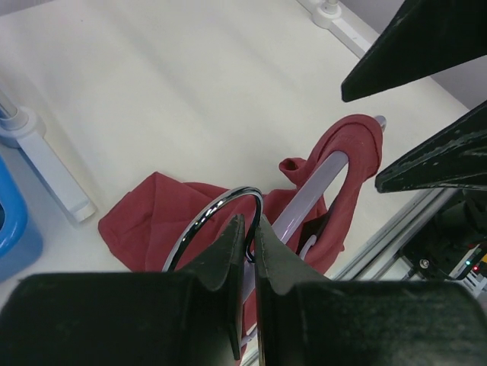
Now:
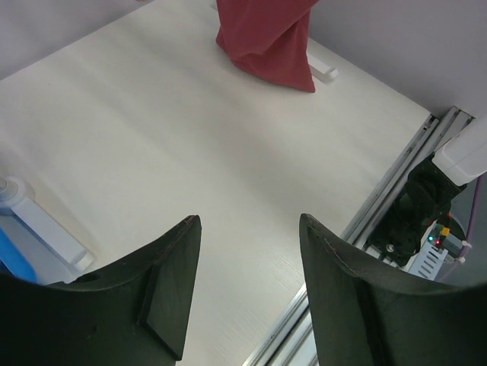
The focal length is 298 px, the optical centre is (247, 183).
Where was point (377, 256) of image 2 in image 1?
[406, 270]
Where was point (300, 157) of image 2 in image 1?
hidden
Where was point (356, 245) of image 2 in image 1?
[385, 254]
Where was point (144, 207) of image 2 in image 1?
[160, 166]
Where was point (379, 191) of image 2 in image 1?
[418, 199]
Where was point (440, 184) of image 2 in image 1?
moved
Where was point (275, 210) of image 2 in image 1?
hidden
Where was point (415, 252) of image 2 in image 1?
[451, 273]
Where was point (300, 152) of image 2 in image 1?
hidden
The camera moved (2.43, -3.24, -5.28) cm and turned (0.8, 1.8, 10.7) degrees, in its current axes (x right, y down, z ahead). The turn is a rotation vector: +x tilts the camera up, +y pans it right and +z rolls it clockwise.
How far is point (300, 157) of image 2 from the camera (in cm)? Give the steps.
Match in image 1: hidden, so can't triangulate
Depth ≈ 57.0 cm
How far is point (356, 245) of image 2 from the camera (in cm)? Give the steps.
Match in image 1: (385, 254)
Lens distortion: small
With the camera's turn undone = (385, 254) rotated by (-0.8, -1.8, -10.7) degrees = (385, 232)
Parallax in x = 385 - 356 = 29 px
Pixels from centre = 385 - 247 = 138 px
Depth = (focal length × move right - pixels from centre × move ahead) / parallax = (298 × 2.43 - 138 × (-5.28)) / 29 = (724.14 - (-728.64)) / 29 = 1452.78 / 29 = 50.1 cm
